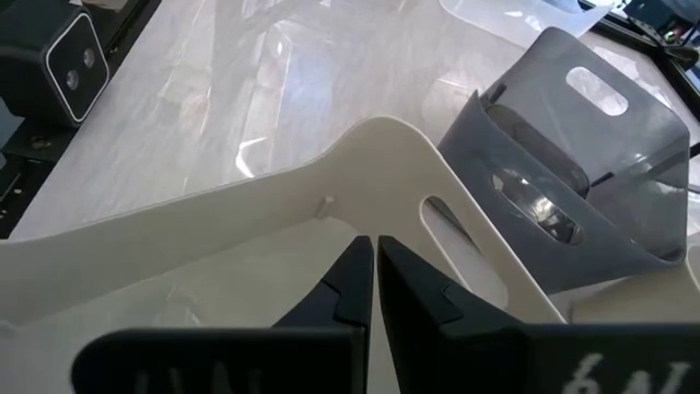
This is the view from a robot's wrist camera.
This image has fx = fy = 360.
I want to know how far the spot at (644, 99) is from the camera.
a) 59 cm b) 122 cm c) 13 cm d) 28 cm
d) 28 cm

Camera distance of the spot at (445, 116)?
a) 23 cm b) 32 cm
b) 32 cm

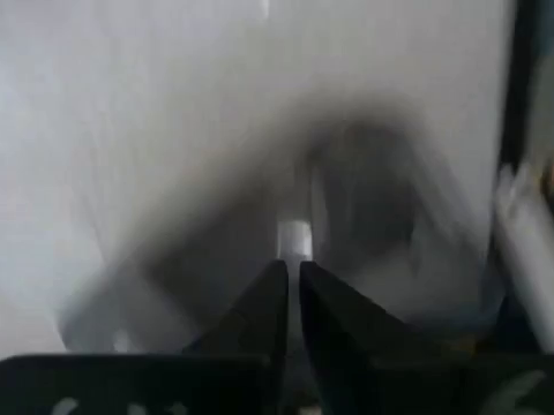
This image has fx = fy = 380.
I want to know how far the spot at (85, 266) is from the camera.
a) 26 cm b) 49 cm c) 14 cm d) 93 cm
a) 26 cm

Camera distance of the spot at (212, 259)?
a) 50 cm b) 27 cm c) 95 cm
b) 27 cm

